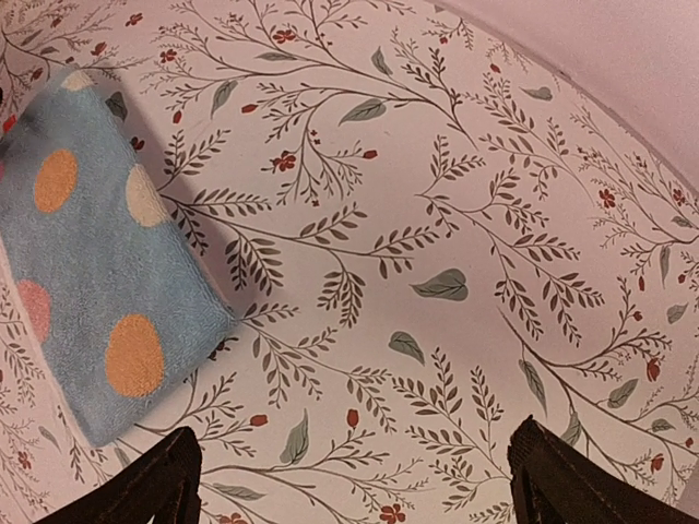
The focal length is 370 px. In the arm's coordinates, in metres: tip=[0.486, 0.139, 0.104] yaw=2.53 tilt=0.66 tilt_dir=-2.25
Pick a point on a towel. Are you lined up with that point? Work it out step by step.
Towel: at (125, 311)
Spot straight below the gripper: (346, 398)
Gap right in the image ~ -0.120 m
Gap up in the image ~ 0.044 m
Image right, in the arm's axes = (cos(yaw), sin(yaw)) = (cos(2.53), sin(2.53)) = (-0.819, 0.574)
Image up, in the arm's axes = (-sin(yaw), cos(yaw)) = (-0.574, -0.819)
Move = gap right * image right + gap up * image up = -0.120 * (-0.819, 0.574) + 0.044 * (-0.574, -0.819) = (0.073, -0.105) m
Target = tip + move = (0.486, 0.139) + (0.073, -0.105) = (0.559, 0.034) m
Length of the move = sqrt(0.073**2 + (-0.105)**2) = 0.128 m
Lined up (within 0.02 m)? 0.128 >= 0.02, so no
